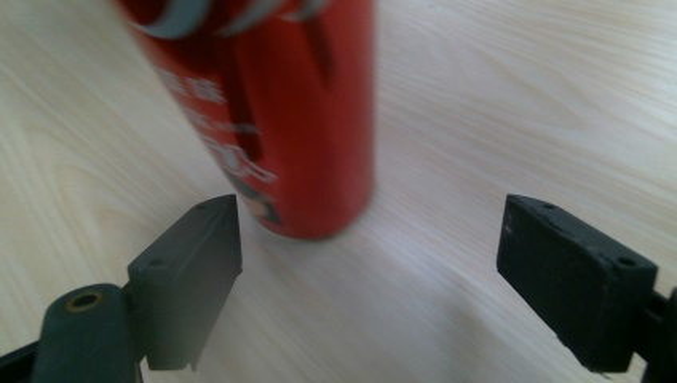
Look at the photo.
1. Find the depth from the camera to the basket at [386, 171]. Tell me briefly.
I can't spot any basket.
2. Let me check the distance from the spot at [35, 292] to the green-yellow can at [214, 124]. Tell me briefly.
I don't see any green-yellow can in this image.
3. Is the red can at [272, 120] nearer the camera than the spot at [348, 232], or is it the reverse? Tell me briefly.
The red can at [272, 120] is in front.
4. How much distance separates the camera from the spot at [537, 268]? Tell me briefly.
That's 8.2 centimeters.
